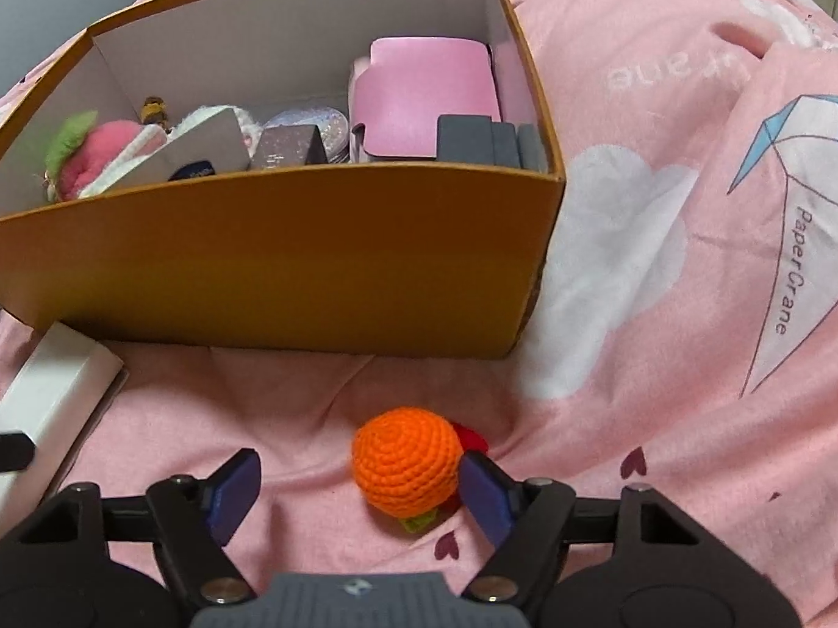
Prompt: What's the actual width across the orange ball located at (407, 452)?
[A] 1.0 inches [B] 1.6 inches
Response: [B]

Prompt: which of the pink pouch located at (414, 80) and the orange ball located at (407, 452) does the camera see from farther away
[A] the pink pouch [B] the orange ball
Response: [A]

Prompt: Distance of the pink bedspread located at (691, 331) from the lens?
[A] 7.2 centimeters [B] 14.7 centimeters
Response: [B]

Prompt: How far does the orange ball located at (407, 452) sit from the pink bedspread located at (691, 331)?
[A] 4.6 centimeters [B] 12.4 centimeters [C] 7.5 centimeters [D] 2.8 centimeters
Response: [B]

